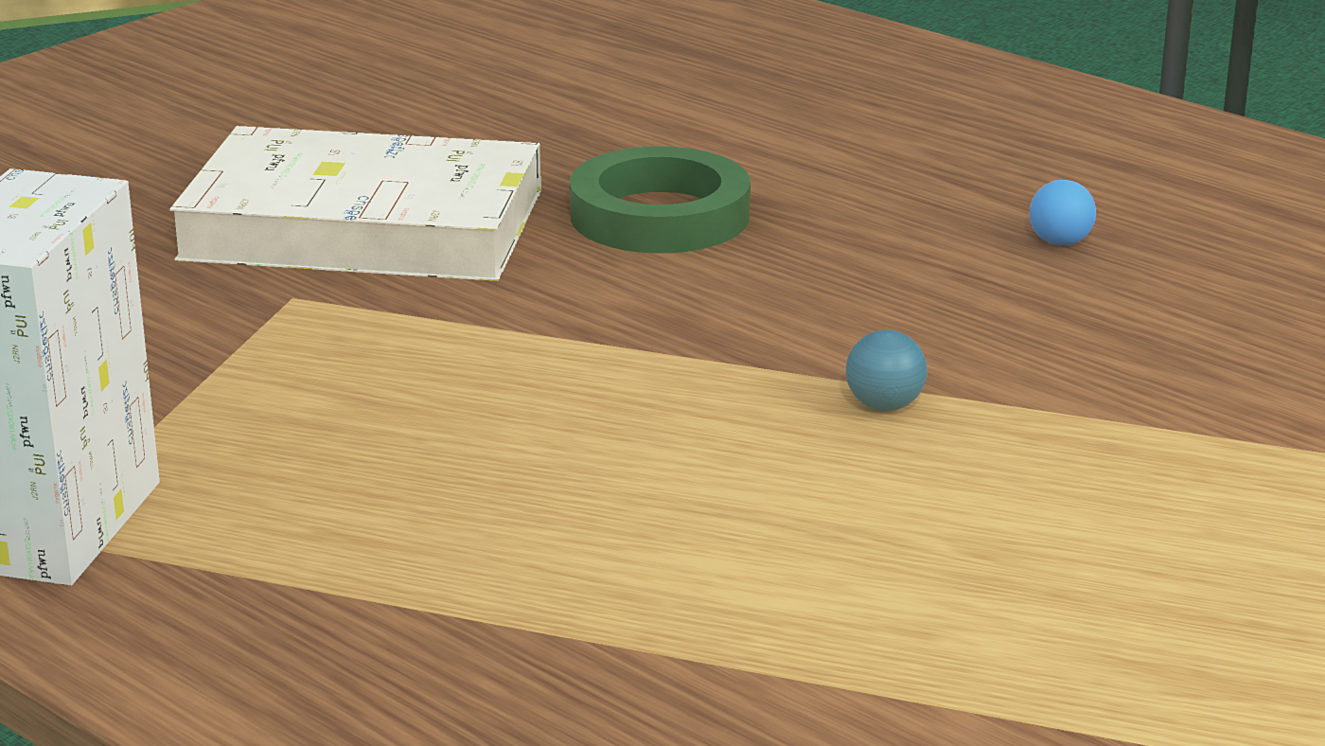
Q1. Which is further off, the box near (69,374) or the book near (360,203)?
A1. book

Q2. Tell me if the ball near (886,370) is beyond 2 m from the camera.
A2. No

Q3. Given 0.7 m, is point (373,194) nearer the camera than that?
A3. No

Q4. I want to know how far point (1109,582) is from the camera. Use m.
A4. 1.16

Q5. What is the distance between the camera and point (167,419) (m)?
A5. 1.30

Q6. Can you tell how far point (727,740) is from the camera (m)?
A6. 1.04

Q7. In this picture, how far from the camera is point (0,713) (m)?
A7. 1.10

